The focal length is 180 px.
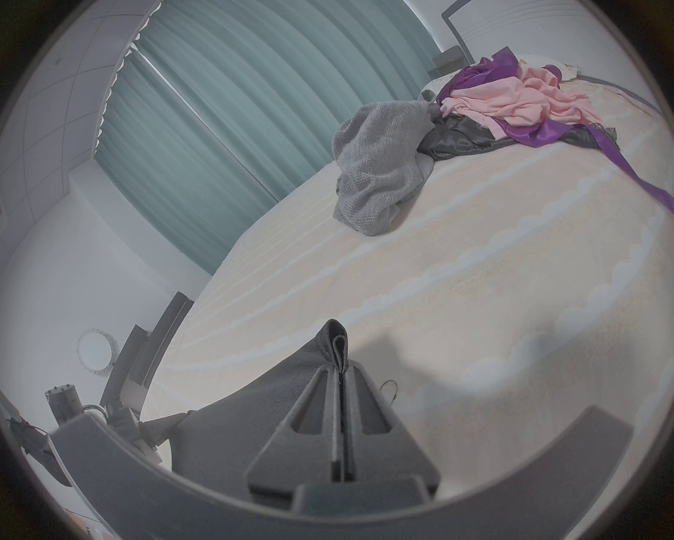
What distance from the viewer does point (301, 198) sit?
72.2 cm

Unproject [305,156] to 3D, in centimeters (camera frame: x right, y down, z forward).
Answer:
(-23.8, -86.1, 124.0)

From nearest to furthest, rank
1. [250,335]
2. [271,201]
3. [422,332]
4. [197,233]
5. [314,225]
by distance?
[422,332] → [250,335] → [314,225] → [271,201] → [197,233]

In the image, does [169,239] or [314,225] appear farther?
[169,239]

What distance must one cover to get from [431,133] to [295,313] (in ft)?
1.087

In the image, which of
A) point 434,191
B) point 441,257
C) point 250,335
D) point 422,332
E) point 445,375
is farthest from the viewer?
point 250,335

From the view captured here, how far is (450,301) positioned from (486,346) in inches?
1.51

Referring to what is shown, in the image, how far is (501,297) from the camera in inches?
3.46

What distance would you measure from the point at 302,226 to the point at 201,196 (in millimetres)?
1731

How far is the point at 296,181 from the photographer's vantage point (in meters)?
1.375

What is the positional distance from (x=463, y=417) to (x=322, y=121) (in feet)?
4.947

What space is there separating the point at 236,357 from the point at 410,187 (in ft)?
1.074

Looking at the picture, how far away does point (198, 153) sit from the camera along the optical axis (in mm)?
1162

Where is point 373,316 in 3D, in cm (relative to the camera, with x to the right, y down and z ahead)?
(3.0, 3.7, 14.2)

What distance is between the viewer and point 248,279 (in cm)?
42.5

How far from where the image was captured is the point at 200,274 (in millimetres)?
2108

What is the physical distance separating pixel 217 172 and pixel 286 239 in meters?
1.495

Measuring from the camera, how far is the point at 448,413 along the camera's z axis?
0.230ft

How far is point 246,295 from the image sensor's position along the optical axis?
0.363 metres

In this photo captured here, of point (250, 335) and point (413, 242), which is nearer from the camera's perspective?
point (413, 242)

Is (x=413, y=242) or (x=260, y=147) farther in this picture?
(x=260, y=147)

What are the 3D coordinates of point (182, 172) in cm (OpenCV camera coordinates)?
(-145.0, -92.0, 125.8)

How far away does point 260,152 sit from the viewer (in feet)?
3.977
